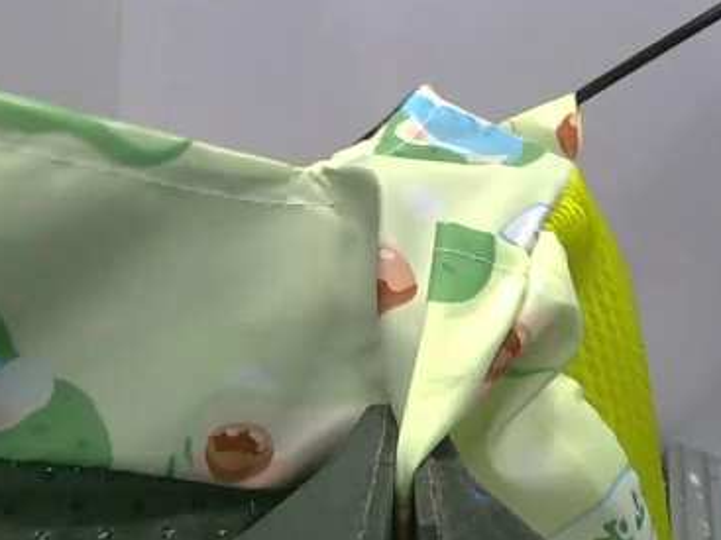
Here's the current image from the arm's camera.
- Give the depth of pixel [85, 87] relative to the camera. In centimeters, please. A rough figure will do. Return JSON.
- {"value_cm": 87}
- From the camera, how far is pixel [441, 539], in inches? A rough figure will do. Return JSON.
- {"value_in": 3}
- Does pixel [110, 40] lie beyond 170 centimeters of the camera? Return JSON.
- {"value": false}
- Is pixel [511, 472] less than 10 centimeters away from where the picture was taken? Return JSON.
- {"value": false}
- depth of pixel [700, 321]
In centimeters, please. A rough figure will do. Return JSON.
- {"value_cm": 79}
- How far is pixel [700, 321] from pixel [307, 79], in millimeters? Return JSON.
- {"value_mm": 482}
